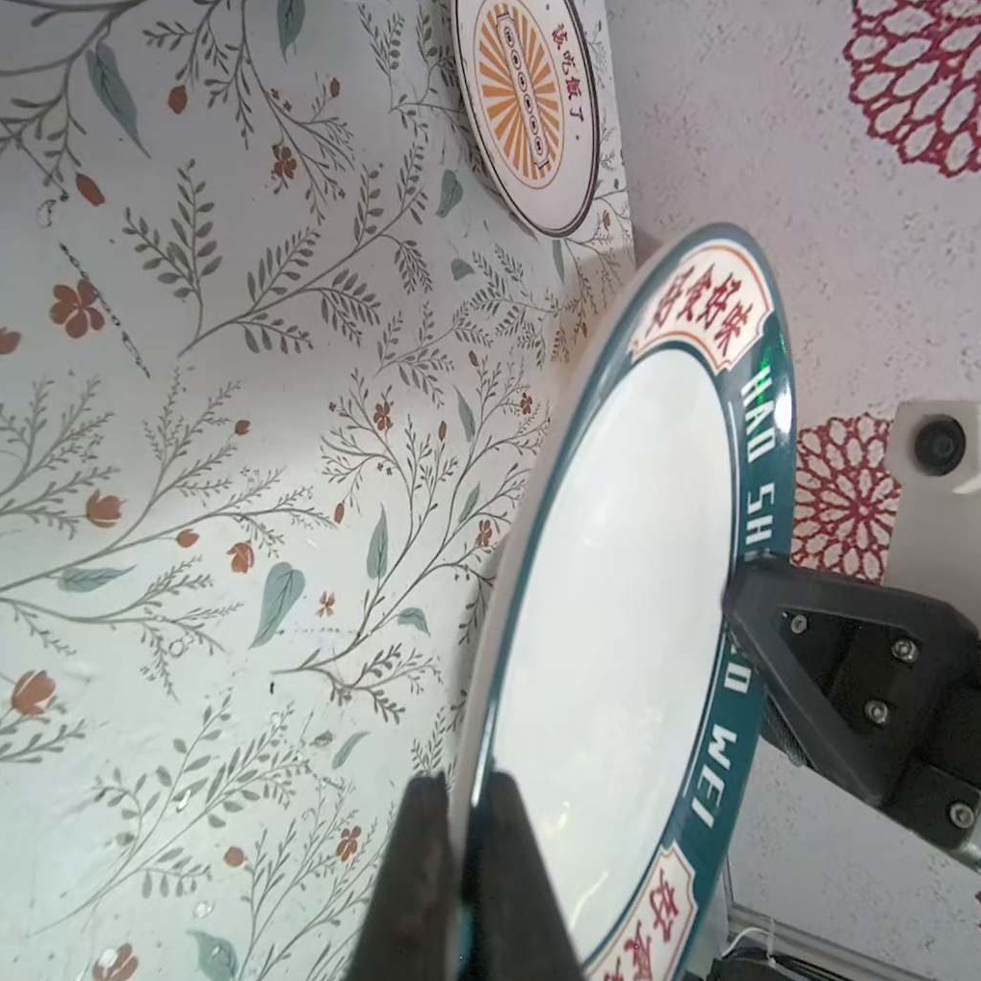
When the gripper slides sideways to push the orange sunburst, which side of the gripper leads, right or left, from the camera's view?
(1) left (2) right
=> (2)
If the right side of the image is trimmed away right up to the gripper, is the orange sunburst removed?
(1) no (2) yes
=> (2)
